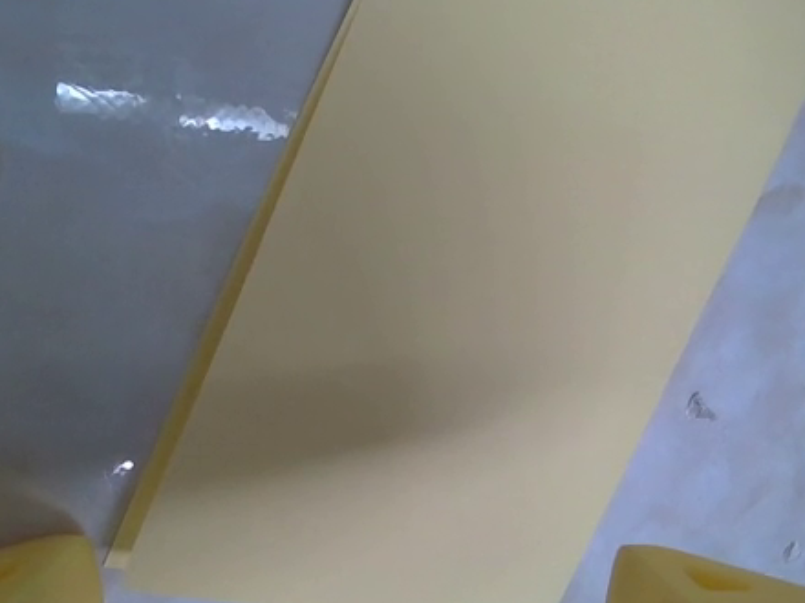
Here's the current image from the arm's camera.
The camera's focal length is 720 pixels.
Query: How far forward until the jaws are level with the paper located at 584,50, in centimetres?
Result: 4.8
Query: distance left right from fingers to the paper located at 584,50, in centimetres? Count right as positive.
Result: 3.5
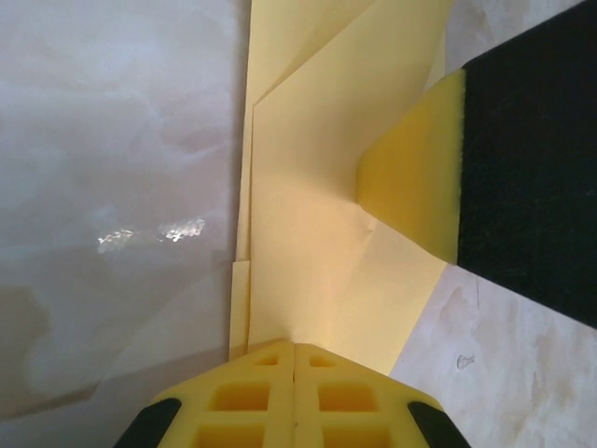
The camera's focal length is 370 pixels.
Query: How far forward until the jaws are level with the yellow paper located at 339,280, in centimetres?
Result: 2.0
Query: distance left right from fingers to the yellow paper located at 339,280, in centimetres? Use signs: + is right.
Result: 1.3
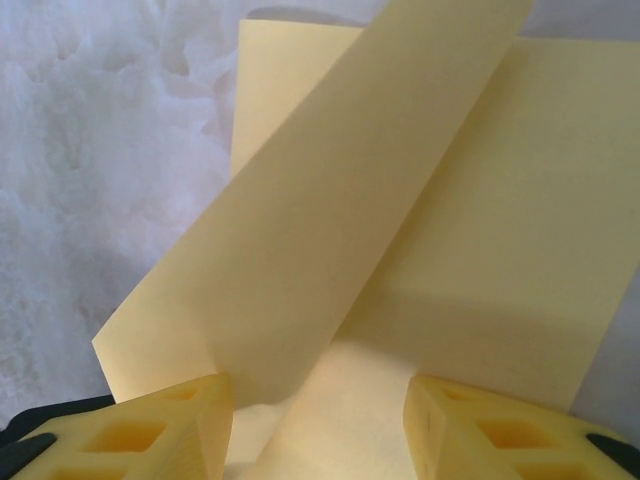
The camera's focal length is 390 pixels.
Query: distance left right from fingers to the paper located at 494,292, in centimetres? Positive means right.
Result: 3.4
